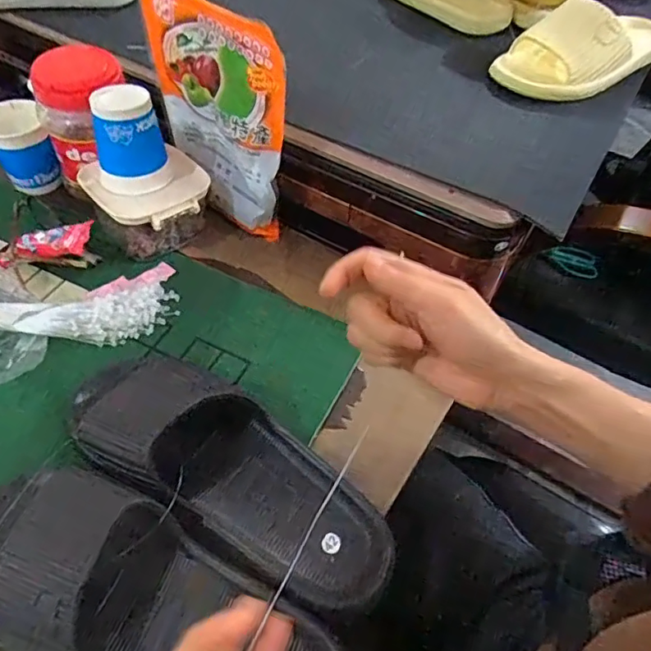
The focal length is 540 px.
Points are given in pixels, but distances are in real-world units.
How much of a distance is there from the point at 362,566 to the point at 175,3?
0.477 metres

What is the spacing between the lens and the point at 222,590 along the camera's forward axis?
0.336 m

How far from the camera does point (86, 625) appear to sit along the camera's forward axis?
1.047ft

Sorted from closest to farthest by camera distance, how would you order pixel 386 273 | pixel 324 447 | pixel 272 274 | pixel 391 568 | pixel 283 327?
pixel 386 273 < pixel 391 568 < pixel 324 447 < pixel 283 327 < pixel 272 274

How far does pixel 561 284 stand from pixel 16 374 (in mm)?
818

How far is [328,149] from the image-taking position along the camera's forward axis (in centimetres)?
53.1

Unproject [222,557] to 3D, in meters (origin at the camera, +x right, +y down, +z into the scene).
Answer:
(-0.067, 0.150, 0.351)

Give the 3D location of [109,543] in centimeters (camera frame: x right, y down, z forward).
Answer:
(-13.7, 13.8, 34.1)

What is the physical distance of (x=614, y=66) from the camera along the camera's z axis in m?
0.608

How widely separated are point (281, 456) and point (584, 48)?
0.541 meters

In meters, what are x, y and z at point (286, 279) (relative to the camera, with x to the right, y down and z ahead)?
(-0.040, -0.048, 0.554)

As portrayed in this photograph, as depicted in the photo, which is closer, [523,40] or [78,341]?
[78,341]

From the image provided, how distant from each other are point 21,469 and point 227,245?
0.954ft

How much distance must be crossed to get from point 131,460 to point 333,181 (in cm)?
33.4

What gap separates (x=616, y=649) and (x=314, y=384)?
275 millimetres

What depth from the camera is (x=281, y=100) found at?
1.521 ft

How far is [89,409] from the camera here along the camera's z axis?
41.3 cm

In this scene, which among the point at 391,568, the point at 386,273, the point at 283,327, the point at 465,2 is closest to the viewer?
the point at 386,273

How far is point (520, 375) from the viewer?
0.319 m

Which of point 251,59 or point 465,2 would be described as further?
point 465,2

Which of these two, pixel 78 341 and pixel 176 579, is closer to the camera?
pixel 176 579

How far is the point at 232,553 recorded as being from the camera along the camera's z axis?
354 mm

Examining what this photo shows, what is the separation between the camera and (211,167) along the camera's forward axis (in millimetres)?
588
